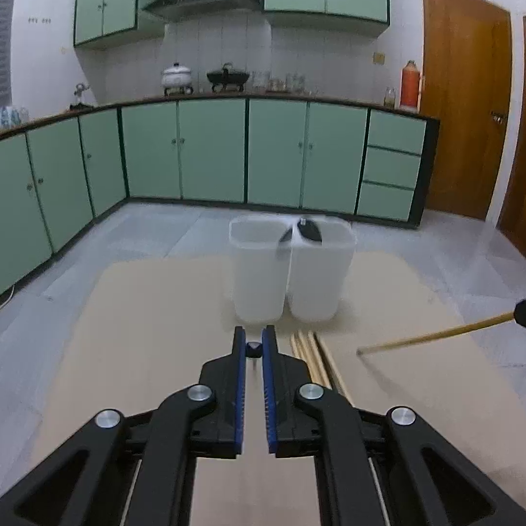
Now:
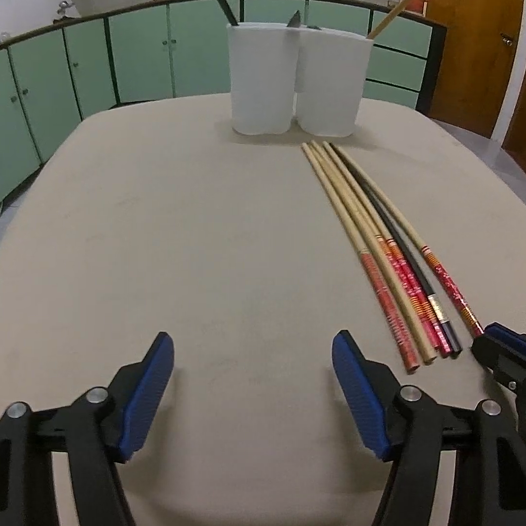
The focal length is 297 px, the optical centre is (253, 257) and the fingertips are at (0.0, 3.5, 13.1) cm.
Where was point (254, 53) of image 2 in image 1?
[252, 265]
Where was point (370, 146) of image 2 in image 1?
[349, 329]
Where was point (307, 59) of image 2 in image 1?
[296, 266]
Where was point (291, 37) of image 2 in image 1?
[282, 253]
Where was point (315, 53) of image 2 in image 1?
[302, 262]
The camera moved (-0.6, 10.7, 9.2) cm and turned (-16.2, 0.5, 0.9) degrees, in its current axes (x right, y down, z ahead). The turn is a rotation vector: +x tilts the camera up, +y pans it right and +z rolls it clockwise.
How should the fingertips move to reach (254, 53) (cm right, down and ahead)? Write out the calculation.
In image 1: (252, 265)
Lens distortion: too large to triangulate
Estimated depth ≈ 22.8 cm
Right of the camera ≈ 0.1 cm
Down from the camera ≈ -19.0 cm
Offset = (right, down, depth) - fingertips = (0.1, -19.0, 22.8) - (0.0, 3.5, 13.1) = (0.1, -22.5, 9.7) cm
Between the fingers? no
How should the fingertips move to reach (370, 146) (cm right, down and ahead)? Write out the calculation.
In image 1: (349, 329)
Lens distortion: too large to triangulate
Estimated depth ≈ 29.6 cm
Right of the camera ≈ 13.1 cm
Down from the camera ≈ -12.4 cm
Offset = (right, down, depth) - fingertips = (13.1, -12.4, 29.6) - (0.0, 3.5, 13.1) = (13.1, -15.9, 16.5) cm
Between the fingers? no
